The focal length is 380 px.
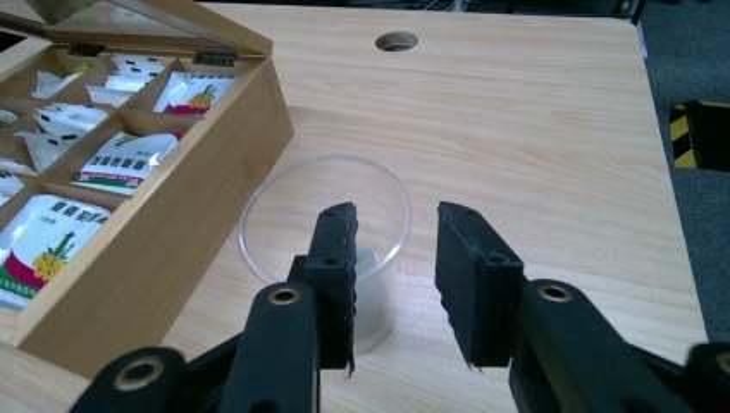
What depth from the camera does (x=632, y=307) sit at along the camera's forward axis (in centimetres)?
21.0

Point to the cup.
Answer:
(284, 214)

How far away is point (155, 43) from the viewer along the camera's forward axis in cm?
29.8

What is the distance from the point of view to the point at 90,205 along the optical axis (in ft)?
0.69

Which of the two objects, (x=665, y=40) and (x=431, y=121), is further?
(x=665, y=40)

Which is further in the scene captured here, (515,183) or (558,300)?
(515,183)

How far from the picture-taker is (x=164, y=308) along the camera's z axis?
22.1 centimetres

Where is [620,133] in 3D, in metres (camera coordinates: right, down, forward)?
(0.207, -0.059, 0.301)

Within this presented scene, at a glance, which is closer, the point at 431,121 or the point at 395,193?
the point at 395,193

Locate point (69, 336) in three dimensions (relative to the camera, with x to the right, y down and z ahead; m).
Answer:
(-0.133, 0.059, 0.168)

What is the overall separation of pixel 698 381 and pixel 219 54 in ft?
1.06

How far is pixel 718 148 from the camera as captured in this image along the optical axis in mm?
1130

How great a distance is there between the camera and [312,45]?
447 millimetres

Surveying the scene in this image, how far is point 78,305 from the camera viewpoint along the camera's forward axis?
0.17 metres

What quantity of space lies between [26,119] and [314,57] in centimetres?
26.8

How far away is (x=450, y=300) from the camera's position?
9.3 cm

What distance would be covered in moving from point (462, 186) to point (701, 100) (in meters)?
1.56

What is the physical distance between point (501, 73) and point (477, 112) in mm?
72
